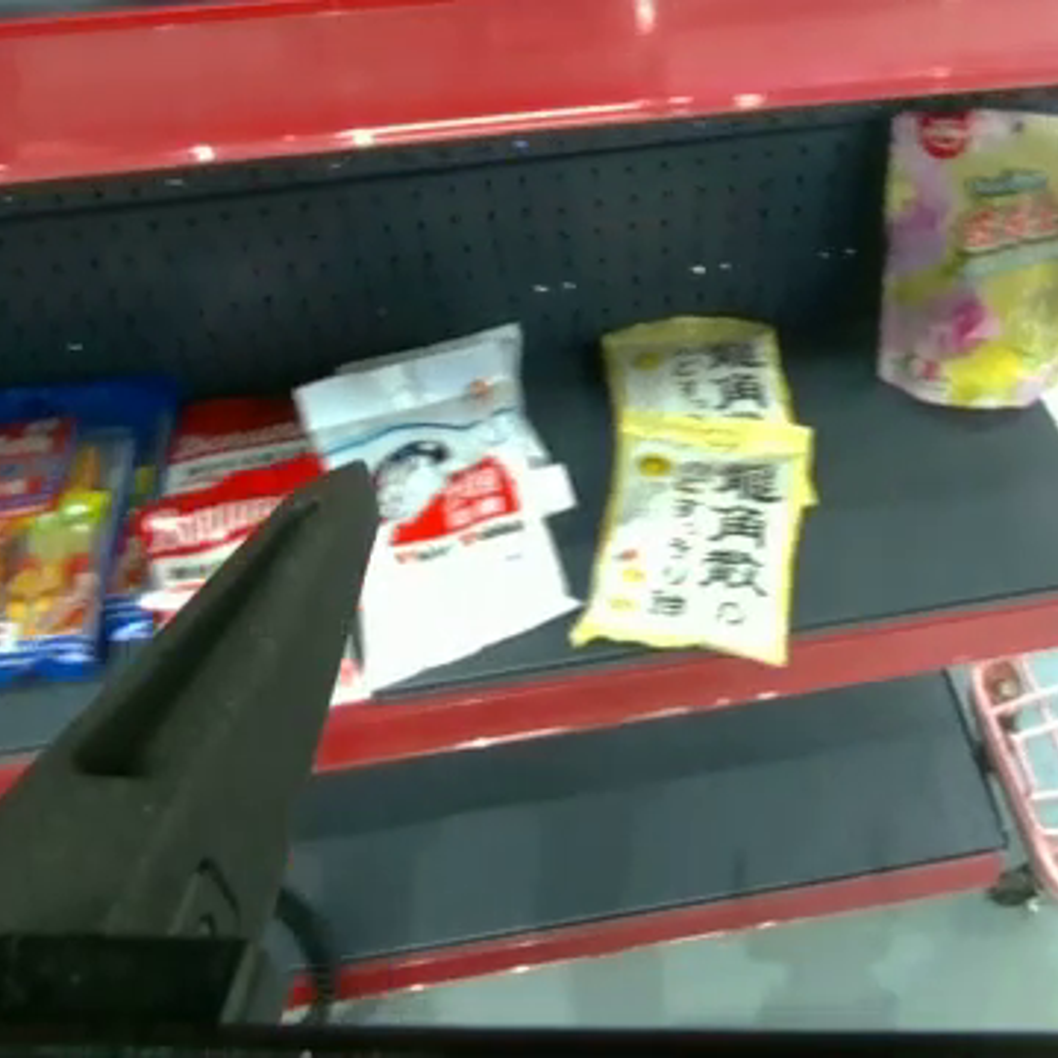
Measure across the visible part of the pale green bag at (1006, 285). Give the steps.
True size ≈ 20.0 cm
Endpoints: (1000, 406), (1016, 113)
Size in pixels = √((1016 - 1000)² + (406 - 113)²) = 293 px
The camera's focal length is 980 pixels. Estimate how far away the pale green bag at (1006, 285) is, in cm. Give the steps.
Distance from the camera = focal length × true size / size in pixels = 980 × 20.0 / 293 = 66.9 cm
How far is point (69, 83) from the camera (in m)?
0.27
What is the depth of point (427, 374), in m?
0.67
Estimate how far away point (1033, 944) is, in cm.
97.3
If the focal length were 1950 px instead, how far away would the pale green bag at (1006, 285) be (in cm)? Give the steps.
Distance from the camera = focal length × true size / size in pixels = 1950 × 20.0 / 293 = 133.1 cm
